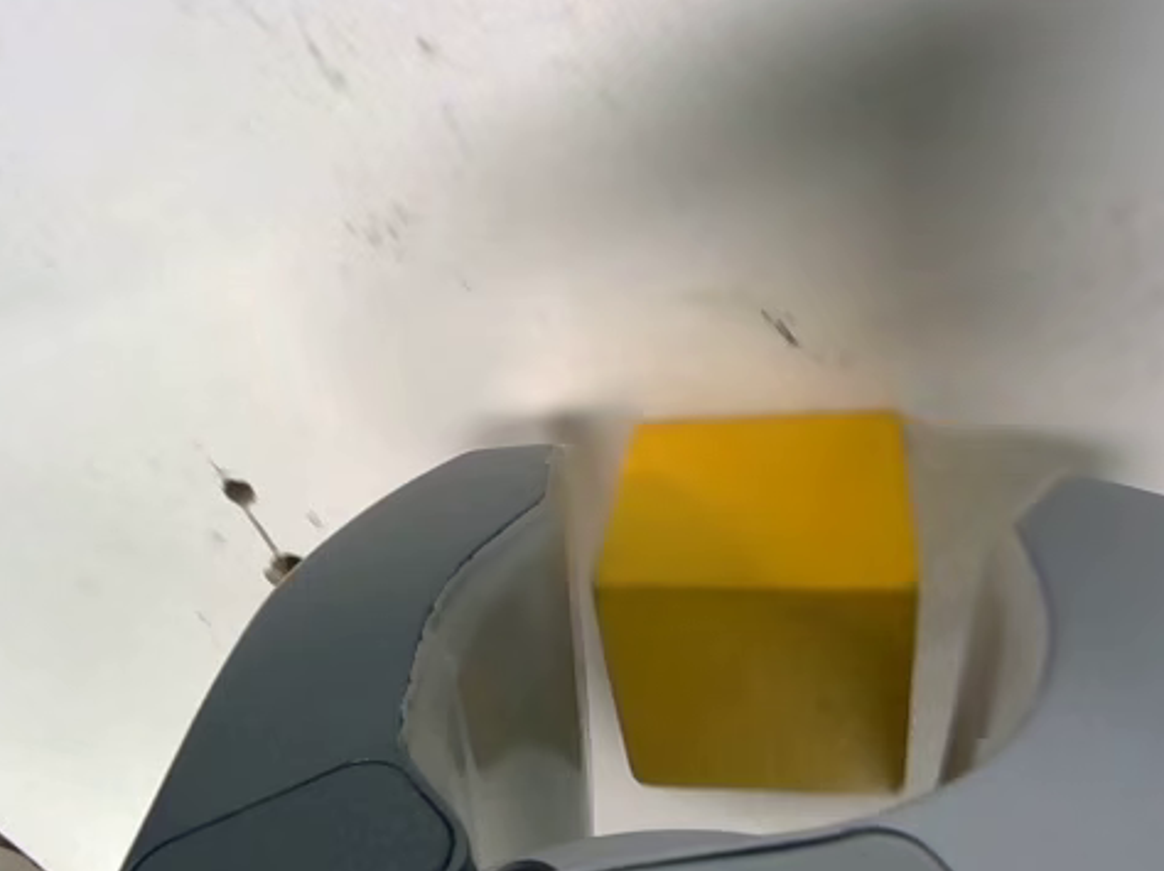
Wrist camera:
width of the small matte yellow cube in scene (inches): 1.4
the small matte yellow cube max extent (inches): 2.1
